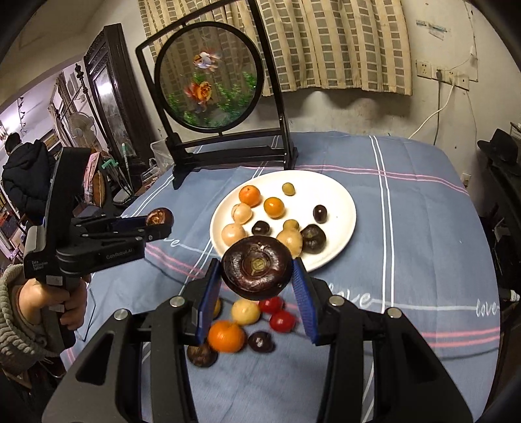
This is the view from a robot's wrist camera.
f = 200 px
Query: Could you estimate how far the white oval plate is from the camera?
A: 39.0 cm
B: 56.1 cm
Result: A
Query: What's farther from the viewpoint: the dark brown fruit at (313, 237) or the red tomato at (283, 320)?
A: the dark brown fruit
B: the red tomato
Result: A
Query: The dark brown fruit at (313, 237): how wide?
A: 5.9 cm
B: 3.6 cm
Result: B
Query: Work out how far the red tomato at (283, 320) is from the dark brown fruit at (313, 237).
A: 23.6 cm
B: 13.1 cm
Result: B
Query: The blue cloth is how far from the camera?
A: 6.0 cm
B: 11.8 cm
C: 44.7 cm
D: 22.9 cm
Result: D
